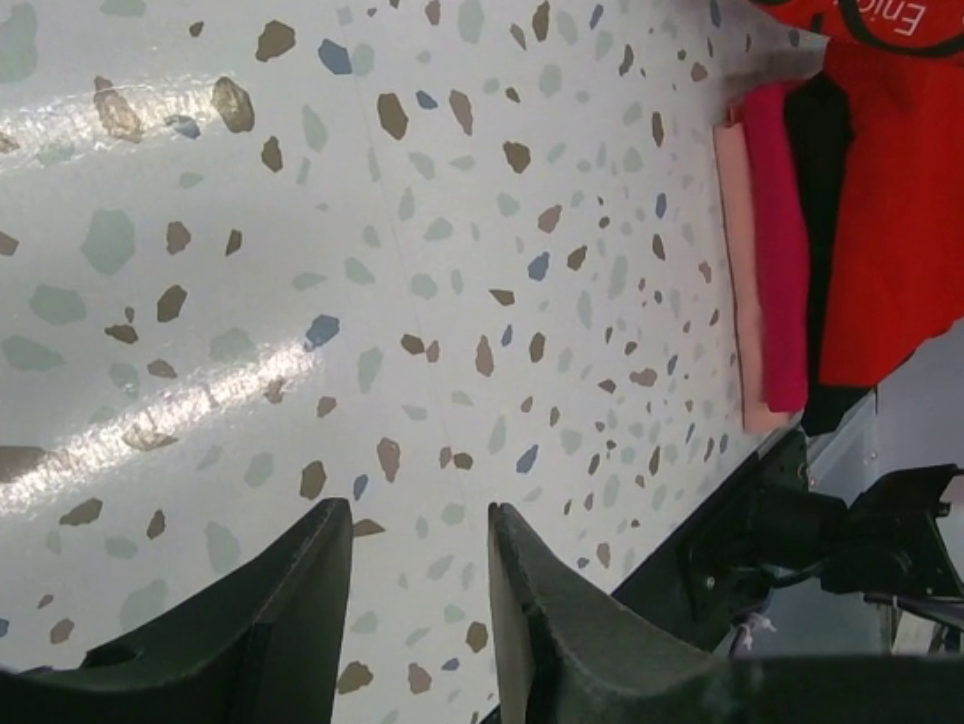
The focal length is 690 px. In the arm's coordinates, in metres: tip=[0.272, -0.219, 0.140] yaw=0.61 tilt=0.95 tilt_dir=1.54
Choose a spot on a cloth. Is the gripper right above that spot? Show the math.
Cloth: pixel (780, 227)
Spot straight below the gripper: (190, 427)
Error right in the picture: about 0.381 m
Error up in the picture: about 0.096 m
Picture right, in the arm's axes = (cos(yaw), sin(yaw)) = (cos(0.61), sin(0.61)) = (0.820, 0.573)
Picture up, in the arm's axes = (-sin(yaw), cos(yaw)) = (-0.573, 0.820)
Move = error right * picture right + error up * picture up = 0.381 * (0.820, 0.573) + 0.096 * (-0.573, 0.820) = (0.257, 0.297) m
Goal = tip + move = (0.272, -0.219) + (0.257, 0.297) = (0.529, 0.078) m
Length of the move = sqrt(0.257^2 + 0.297^2) = 0.393 m
Lined up (within 0.02 m)? 0.393 >= 0.02, so no
